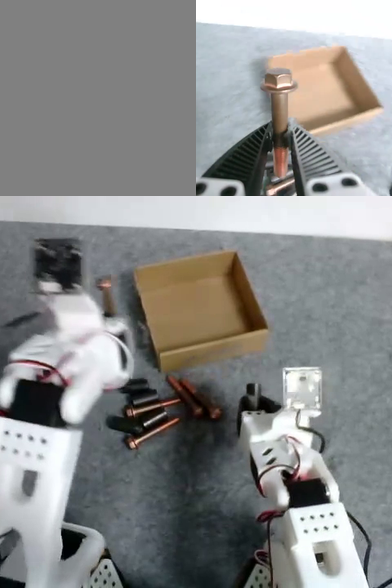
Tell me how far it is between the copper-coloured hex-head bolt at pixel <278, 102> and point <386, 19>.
approx 43.8 centimetres
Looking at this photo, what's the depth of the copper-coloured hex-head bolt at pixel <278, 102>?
I'd estimate 10.7 centimetres.
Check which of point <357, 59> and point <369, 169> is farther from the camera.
I'd go with point <357, 59>.
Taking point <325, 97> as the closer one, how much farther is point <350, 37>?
Point <350, 37> is 10.0 centimetres farther back.
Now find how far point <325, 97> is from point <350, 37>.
Estimated: 19.3 centimetres.
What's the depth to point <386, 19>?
Estimated at 43.7 centimetres.
